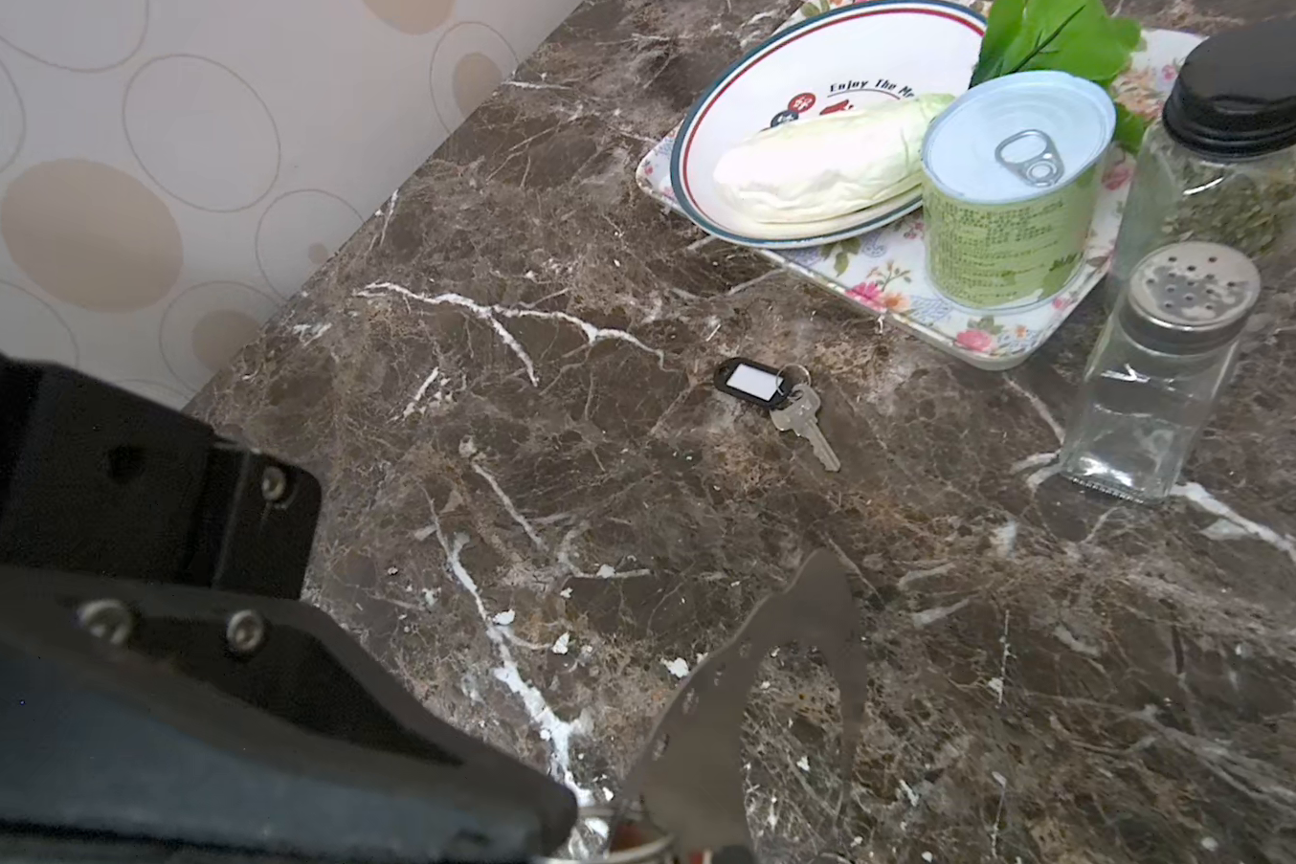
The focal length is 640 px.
After a left-right mirror of this image, would the jar at <1161, 361> sit in the left or right half?
left

Were the plate at <874, 55> exchanged with an item placed at the very middle of the picture, in which direction, left or right, would the item be carried?
right

Turn this picture through a half turn: is the floral tray at <874, 270> then on the right or left of it?
left

If the jar at <1161, 361> were nudged away from the picture's centre line, which way would it travel, left or right?
right

